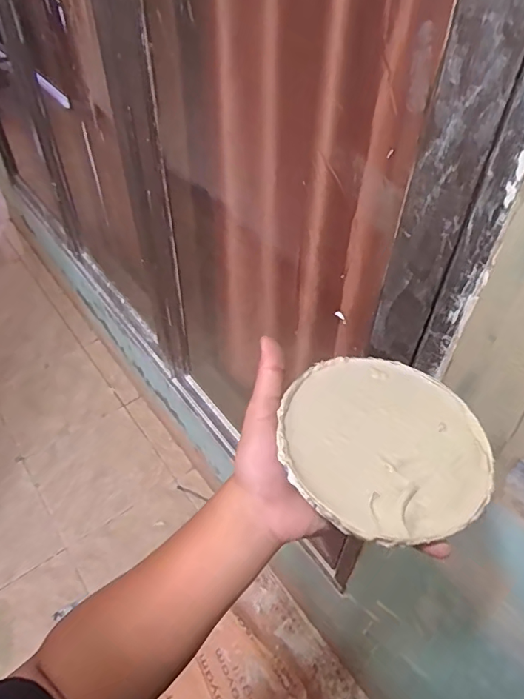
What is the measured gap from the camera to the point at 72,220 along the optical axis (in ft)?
5.457

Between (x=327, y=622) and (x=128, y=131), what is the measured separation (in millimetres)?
1310

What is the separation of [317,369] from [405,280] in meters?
0.219

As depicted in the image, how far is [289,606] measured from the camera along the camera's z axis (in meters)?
1.403

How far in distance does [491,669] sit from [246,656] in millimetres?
774

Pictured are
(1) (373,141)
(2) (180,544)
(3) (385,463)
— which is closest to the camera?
(3) (385,463)

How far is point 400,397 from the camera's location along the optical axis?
376mm

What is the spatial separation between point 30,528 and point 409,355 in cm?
137.4

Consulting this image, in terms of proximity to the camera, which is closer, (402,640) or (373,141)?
(373,141)

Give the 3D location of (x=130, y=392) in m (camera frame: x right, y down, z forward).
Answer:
(-0.487, 0.158, 1.805)

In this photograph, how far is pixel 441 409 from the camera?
0.372 m

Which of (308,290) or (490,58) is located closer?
(490,58)

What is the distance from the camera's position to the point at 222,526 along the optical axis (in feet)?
1.158

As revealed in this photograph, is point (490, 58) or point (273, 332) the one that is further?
point (273, 332)

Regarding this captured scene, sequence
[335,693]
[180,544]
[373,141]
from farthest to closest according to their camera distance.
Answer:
[335,693], [373,141], [180,544]

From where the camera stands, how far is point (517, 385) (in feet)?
1.564

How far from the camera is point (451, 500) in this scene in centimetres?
31.5

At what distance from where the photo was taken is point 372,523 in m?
0.298

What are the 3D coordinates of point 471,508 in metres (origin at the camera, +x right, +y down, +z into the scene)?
(0.135, 0.102, 0.313)

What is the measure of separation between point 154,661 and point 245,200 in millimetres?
991

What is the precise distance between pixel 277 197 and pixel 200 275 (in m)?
0.328

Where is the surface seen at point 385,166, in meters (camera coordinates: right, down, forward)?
(0.218, -0.323, 0.862)

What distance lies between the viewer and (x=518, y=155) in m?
0.383
